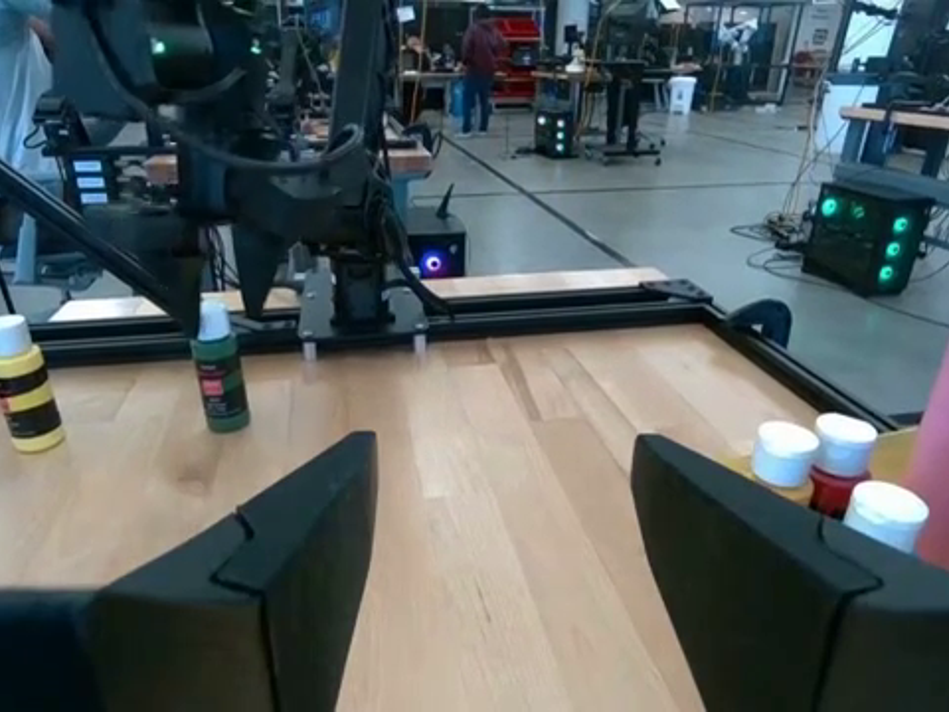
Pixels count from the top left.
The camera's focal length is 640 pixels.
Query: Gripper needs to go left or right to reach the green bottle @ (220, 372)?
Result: Left.
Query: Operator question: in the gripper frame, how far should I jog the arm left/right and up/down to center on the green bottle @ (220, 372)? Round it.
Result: Left 7 in, then down 5 in.
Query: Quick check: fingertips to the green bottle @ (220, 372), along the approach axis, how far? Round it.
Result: 14 in.
